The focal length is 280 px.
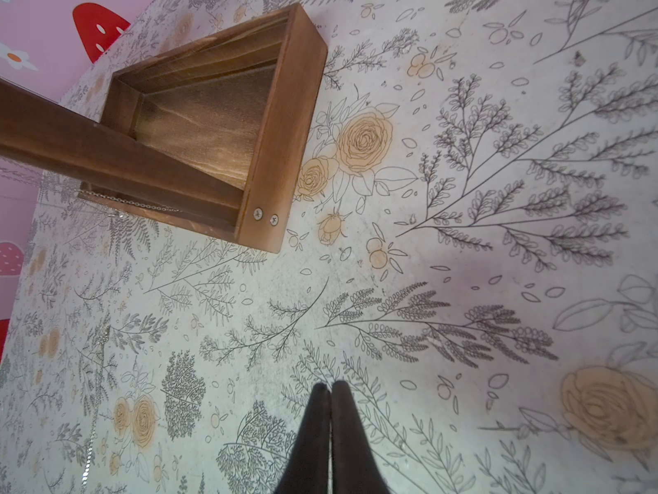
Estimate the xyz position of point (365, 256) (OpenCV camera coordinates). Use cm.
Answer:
(2.2, 0.5, 16.5)

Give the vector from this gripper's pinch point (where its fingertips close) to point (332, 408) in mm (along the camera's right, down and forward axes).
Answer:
(1, -5, -15)

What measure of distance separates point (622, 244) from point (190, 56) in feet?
1.086

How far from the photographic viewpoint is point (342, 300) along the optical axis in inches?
6.62

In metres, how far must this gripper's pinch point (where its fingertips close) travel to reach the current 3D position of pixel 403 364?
0.062

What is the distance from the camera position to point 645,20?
11.6cm

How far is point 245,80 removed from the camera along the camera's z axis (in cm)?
25.2

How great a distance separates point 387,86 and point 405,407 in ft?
0.573

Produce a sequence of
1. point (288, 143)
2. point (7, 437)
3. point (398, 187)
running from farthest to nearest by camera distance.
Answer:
point (7, 437) → point (288, 143) → point (398, 187)

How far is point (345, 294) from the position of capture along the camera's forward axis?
6.59 inches

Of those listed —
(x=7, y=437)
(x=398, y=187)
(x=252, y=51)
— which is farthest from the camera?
(x=7, y=437)

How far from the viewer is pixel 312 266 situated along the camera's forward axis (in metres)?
0.183

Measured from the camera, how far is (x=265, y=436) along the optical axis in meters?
0.180

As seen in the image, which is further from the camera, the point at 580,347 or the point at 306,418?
the point at 580,347

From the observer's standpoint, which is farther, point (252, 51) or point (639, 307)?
point (252, 51)

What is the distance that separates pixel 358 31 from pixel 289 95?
7.0 centimetres

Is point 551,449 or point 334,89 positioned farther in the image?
point 334,89

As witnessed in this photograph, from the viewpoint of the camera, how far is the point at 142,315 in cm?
28.1

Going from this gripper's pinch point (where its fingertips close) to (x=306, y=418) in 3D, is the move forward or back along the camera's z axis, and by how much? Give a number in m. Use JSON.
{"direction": "back", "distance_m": 0.018}

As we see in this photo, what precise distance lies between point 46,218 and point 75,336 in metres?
0.302

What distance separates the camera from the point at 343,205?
0.178m

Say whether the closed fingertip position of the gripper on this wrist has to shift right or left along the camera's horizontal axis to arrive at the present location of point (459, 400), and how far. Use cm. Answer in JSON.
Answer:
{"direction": "right", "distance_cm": 6.0}

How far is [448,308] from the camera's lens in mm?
138

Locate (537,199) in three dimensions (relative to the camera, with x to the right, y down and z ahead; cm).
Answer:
(9.5, -2.0, 12.6)

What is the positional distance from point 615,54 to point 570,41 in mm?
19

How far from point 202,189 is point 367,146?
0.333 ft

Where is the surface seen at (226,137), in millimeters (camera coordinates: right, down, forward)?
(-95, -95, 254)
